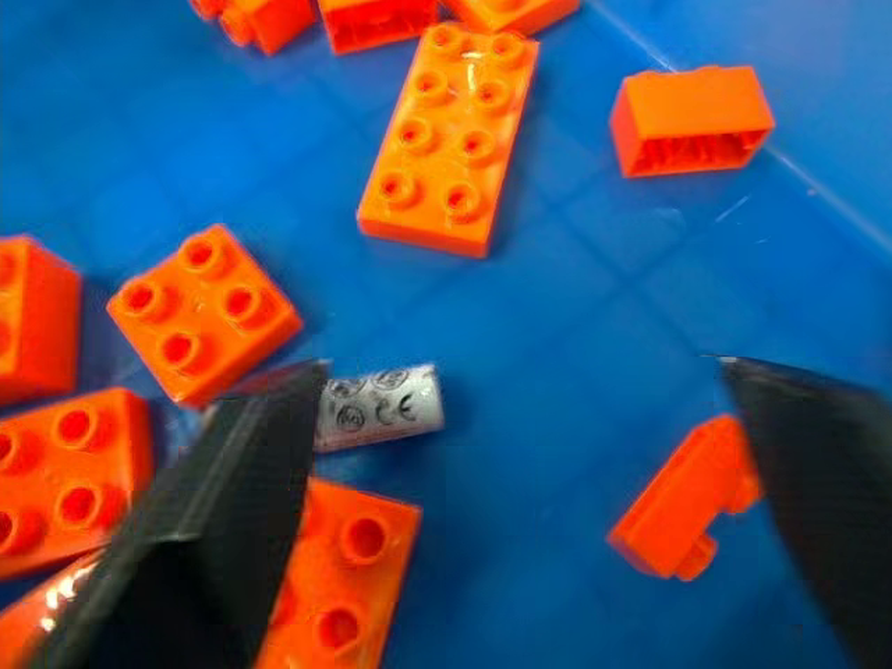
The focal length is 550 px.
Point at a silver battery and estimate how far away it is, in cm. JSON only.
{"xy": [397, 403], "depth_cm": 11.8}
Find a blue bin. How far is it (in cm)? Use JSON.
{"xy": [149, 131], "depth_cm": 15.6}
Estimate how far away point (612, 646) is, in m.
0.11
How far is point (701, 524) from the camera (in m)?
0.11
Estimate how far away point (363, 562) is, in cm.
10.2
